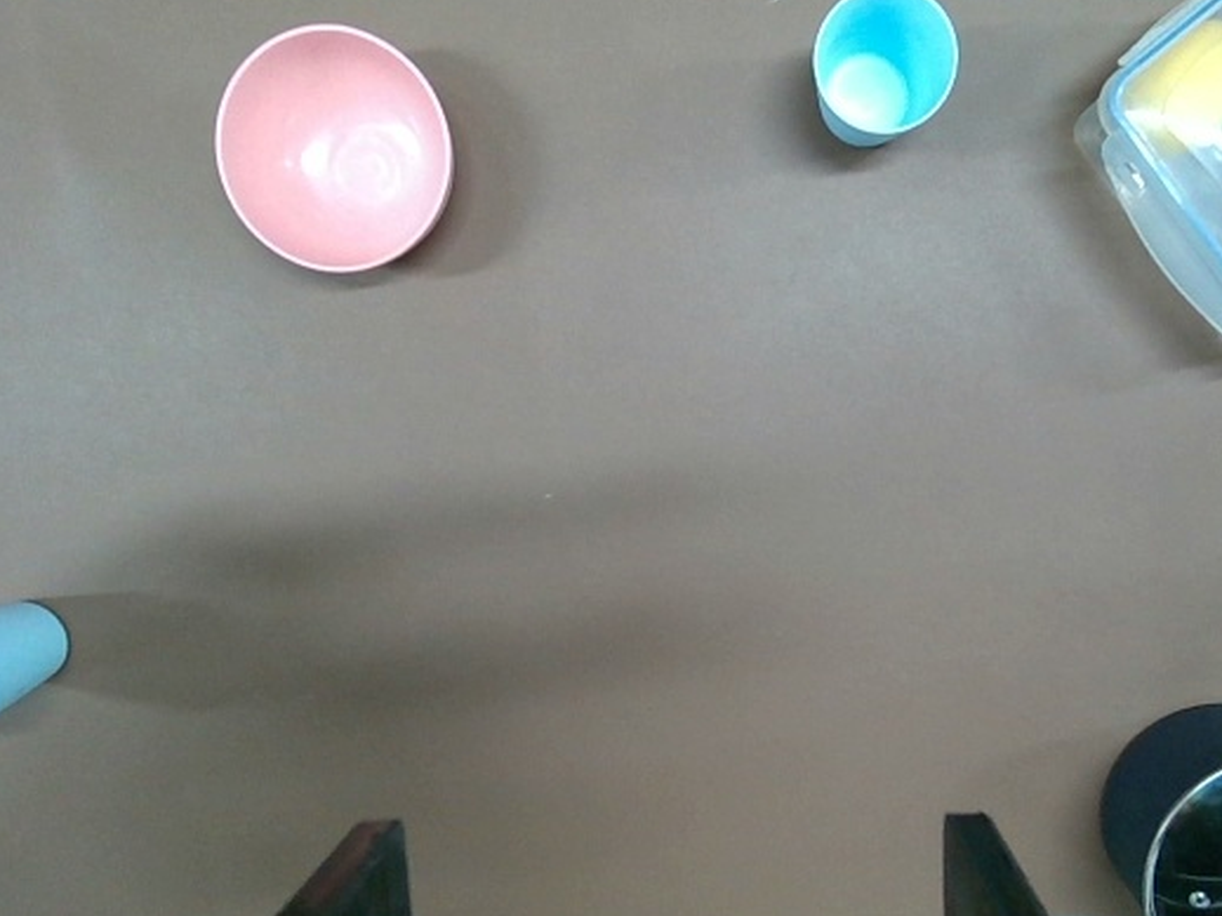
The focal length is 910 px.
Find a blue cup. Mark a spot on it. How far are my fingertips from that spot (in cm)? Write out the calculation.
Where the fingertips would meet: pixel (680, 827), depth ≈ 16.4 cm
Blue cup: pixel (888, 45), depth ≈ 54.3 cm
Ahead = object depth − fingertip depth = 54.3 − 16.4 = 37.9 cm
Right of the fingertips ≈ 10.0 cm
Down from the fingertips ≈ -32.9 cm
Total distance = √(ahead² + right² + down²) = √(37.9² + 10.0² + (-32.9)²) = 51.2 cm
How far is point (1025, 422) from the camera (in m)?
0.594
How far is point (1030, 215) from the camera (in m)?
0.573
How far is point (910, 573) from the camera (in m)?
0.612
